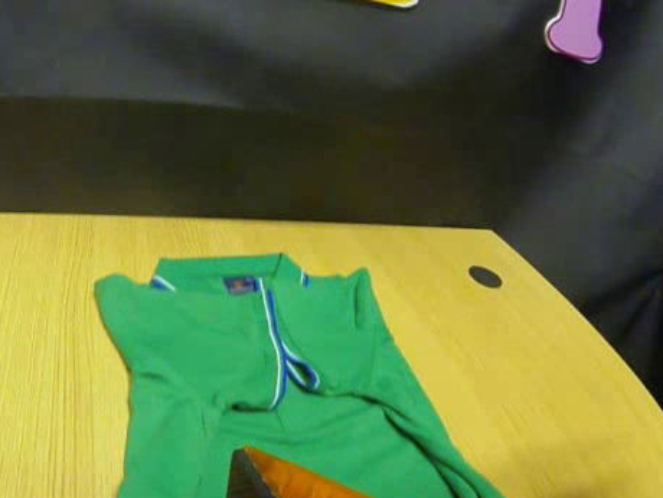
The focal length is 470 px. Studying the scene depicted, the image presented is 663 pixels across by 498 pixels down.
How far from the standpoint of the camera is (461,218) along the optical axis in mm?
731

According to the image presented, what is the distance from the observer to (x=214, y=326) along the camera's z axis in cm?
36.9

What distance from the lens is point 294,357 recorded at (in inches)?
14.12

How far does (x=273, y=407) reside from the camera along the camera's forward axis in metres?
0.313

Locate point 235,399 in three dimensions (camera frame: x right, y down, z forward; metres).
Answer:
(-0.061, 0.119, 0.305)

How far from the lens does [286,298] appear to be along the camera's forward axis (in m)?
0.427

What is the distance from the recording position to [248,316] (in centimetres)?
39.0

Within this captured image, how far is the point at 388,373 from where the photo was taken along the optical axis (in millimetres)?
376

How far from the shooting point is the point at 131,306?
359 millimetres

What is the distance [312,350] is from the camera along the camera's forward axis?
37.5 cm

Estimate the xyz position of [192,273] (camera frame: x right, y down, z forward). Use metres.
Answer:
(-0.135, 0.027, 0.433)

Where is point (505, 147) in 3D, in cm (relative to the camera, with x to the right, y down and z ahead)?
(28.7, -16.5, 67.7)
